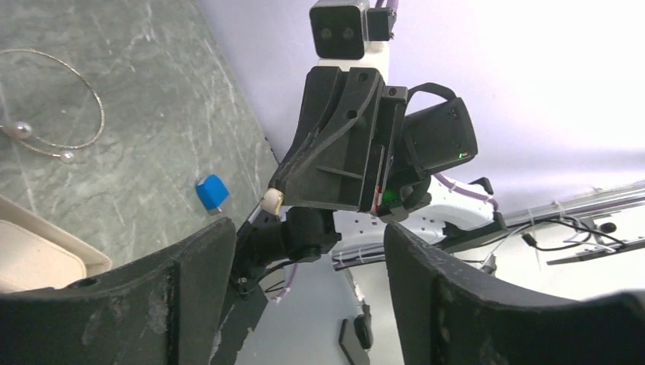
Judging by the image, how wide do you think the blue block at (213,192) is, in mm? I'd put it at 42 mm.
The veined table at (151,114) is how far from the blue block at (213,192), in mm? It's about 134 mm.
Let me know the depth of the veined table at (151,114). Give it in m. Estimated at 0.443 m.
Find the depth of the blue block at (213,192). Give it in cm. 48.3 cm, roughly.
